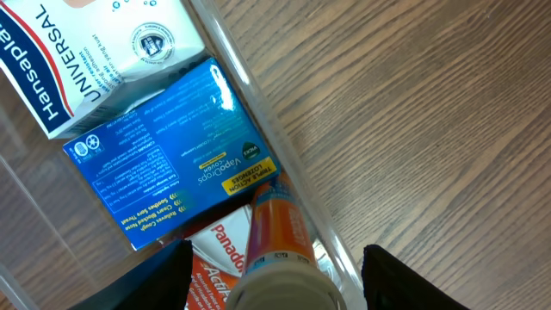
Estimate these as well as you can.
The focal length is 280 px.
remaining gripper advance to the blue box located at (176, 155): 3 inches
the blue box located at (176, 155) horizontal side vs hand: left
